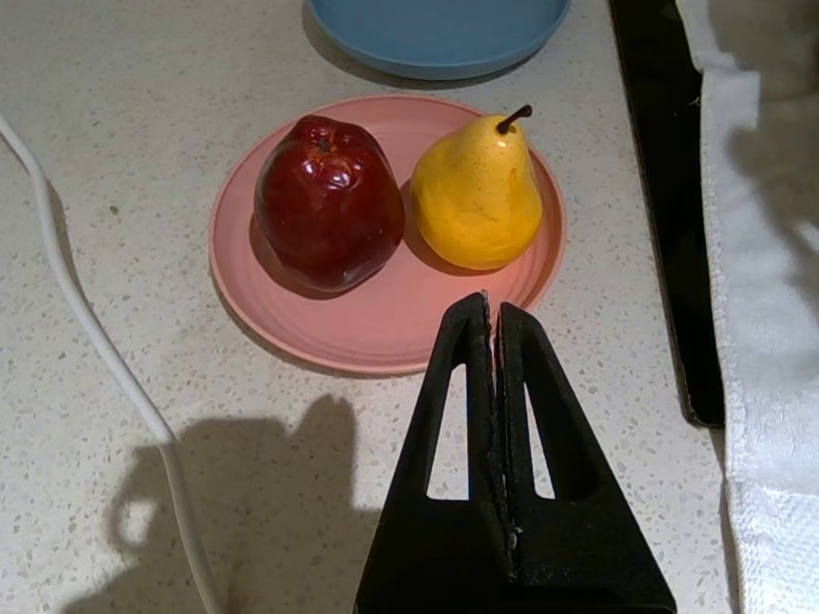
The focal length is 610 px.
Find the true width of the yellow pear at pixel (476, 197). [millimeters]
62

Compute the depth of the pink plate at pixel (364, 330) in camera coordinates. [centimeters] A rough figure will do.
31

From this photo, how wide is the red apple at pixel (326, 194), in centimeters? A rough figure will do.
6

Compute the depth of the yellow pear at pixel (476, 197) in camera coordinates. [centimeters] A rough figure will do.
29

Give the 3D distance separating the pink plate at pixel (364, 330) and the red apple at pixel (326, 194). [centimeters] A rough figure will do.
8

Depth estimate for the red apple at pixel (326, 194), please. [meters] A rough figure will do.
0.27

